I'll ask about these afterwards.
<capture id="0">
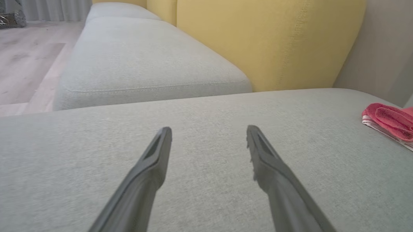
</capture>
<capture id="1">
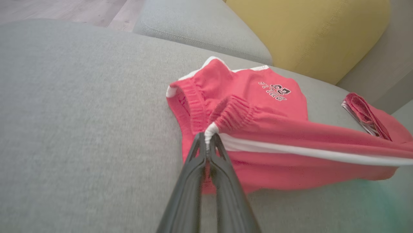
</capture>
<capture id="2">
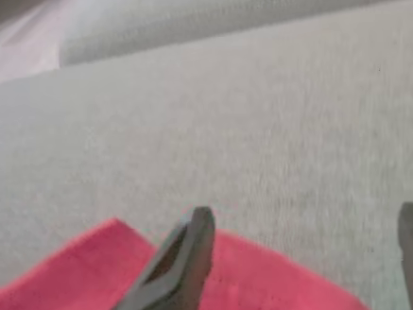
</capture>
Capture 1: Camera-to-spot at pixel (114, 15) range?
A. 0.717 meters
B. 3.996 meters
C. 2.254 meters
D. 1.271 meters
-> D
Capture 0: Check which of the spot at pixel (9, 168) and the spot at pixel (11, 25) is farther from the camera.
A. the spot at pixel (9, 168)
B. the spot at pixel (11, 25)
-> B
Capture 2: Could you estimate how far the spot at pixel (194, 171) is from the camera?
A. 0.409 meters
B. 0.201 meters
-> B
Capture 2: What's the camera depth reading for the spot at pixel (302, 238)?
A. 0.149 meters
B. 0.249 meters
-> A
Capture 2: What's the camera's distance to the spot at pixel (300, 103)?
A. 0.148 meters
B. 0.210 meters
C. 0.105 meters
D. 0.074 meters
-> B
